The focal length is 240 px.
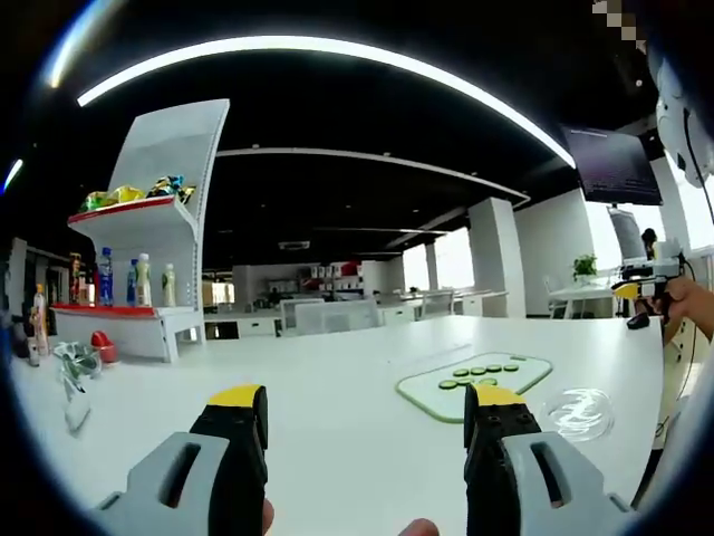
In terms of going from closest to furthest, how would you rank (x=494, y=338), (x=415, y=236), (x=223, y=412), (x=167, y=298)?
1. (x=223, y=412)
2. (x=494, y=338)
3. (x=167, y=298)
4. (x=415, y=236)

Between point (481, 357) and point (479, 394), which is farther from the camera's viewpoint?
point (481, 357)

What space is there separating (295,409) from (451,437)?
24.3 cm

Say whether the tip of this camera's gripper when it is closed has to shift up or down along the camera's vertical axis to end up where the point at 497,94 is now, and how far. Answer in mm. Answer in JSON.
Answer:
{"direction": "up", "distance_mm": 1783}

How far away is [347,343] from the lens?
0.861 meters

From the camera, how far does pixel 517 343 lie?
542mm

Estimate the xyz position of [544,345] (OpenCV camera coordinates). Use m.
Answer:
(0.473, 0.191, 0.462)

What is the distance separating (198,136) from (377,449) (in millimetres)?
1448

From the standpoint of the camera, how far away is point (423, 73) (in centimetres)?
135.0

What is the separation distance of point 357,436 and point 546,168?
477.5 cm

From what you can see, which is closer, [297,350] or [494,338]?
[494,338]

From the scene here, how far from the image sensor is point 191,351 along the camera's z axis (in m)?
0.671

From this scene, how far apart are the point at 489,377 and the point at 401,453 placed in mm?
240

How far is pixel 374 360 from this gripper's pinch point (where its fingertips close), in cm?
51.4

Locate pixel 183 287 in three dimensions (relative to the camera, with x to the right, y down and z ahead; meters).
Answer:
(-0.776, 0.064, 0.795)

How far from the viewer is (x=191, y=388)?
0.353 metres

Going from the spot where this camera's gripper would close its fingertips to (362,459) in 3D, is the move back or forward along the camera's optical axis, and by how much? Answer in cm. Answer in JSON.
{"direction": "forward", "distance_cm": 7.2}

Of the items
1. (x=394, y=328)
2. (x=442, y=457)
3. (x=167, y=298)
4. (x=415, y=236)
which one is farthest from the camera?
(x=415, y=236)

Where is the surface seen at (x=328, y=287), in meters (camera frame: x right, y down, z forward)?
(-0.857, 0.356, 5.632)

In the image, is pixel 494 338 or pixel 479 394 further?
pixel 494 338

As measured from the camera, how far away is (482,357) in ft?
1.599

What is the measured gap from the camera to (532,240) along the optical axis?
4.361m

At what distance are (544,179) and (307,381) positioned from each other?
16.801 feet

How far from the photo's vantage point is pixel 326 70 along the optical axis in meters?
1.561

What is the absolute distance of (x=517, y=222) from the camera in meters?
4.773

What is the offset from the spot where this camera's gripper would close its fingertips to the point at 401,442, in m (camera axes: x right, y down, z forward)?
(0.046, 0.150, 0.100)

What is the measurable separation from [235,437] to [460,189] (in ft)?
15.265
